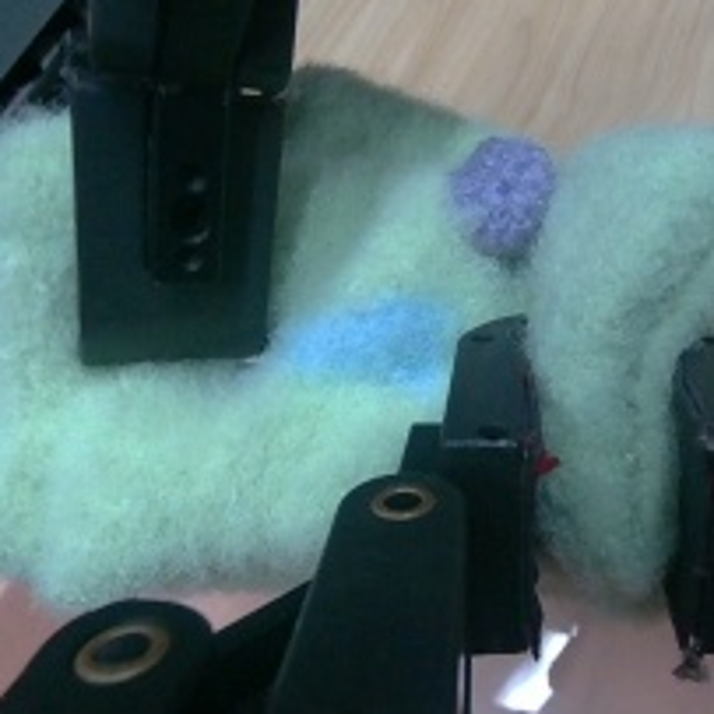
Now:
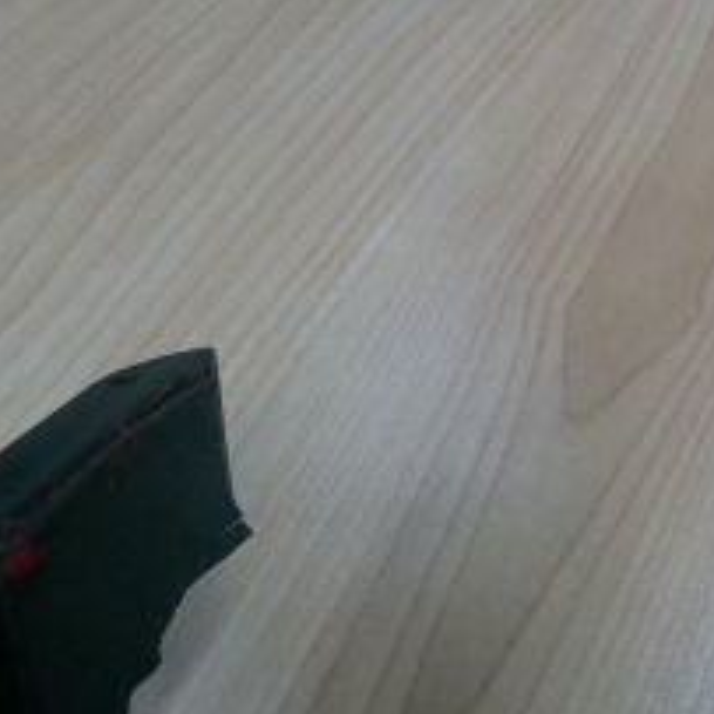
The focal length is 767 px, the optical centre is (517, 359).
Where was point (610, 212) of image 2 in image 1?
out of view
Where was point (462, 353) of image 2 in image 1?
out of view
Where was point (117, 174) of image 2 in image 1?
out of view
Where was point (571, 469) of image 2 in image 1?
out of view
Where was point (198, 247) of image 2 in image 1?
out of view
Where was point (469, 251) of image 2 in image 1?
out of view
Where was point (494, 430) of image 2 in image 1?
out of view
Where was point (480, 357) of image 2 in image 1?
out of view
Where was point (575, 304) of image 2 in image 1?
out of view
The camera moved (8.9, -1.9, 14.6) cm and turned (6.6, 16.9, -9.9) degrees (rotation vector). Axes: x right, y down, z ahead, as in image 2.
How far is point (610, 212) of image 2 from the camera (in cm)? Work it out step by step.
Same point in image 1: out of view, so can't triangulate
Estimated depth ≈ 15.9 cm
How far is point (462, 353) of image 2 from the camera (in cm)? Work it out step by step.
Same point in image 1: out of view, so can't triangulate
Estimated depth ≈ 14.0 cm
